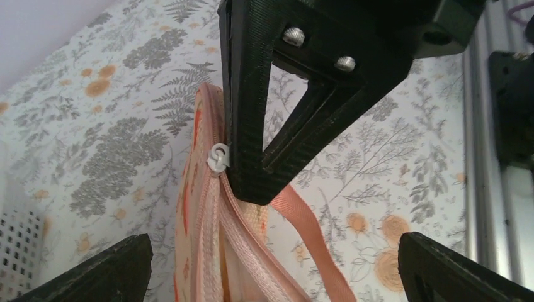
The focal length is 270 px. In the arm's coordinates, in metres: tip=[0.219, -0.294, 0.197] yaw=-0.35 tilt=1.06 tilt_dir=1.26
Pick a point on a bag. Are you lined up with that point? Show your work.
Bag: pixel (208, 251)
Going straight down, the gripper lands at: (275, 255)
Error right in the picture ≈ -0.022 m
Error up in the picture ≈ -0.002 m
Picture right, in the arm's axes = (cos(yaw), sin(yaw)) = (cos(-0.35), sin(-0.35)) = (0.939, -0.343)
Picture up, in the arm's axes = (-sin(yaw), cos(yaw)) = (0.343, 0.939)
Move = error right × picture right + error up × picture up = -0.022 × (0.939, -0.343) + (-0.002) × (0.343, 0.939) = (-0.021, 0.006) m
Goal = tip + move = (0.219, -0.294) + (-0.021, 0.006) = (0.198, -0.288) m
Length of the move = √((-0.021)² + 0.006²) = 0.022 m
Lined up (within 0.02 m)? 0.022 ≥ 0.02, so no
